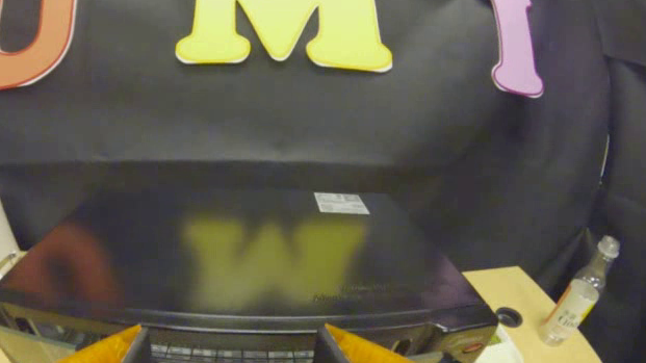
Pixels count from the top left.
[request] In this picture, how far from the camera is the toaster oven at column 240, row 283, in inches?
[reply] 7.2
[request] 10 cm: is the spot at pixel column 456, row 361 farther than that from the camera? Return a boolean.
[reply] true
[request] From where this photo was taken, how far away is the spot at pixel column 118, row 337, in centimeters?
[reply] 10.8
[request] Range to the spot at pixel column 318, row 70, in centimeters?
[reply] 49.6
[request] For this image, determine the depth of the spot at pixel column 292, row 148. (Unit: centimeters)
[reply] 52.0
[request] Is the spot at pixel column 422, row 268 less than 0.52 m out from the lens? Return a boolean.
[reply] true
